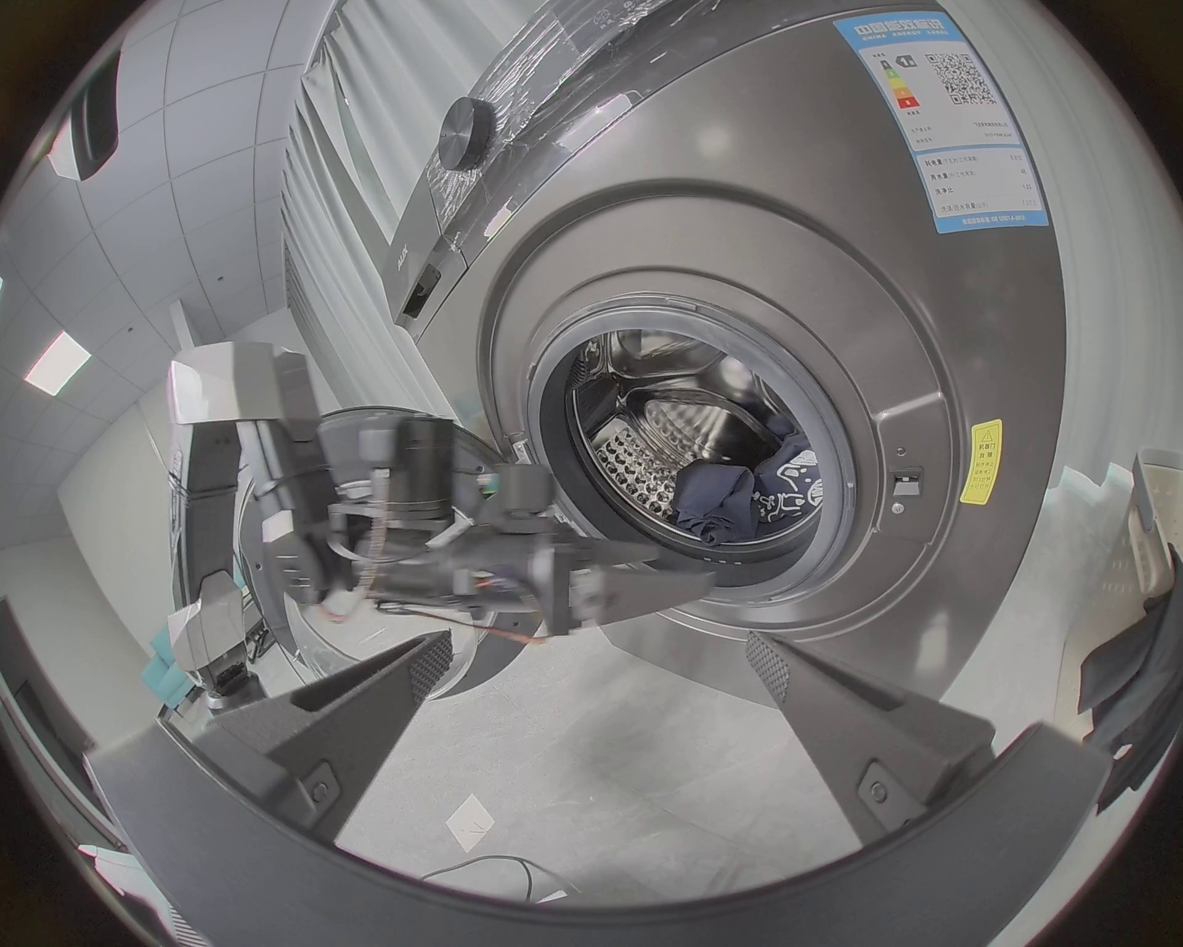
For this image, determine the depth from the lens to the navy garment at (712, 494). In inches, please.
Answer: It's about 17.0 in away.
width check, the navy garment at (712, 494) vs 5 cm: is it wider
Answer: yes
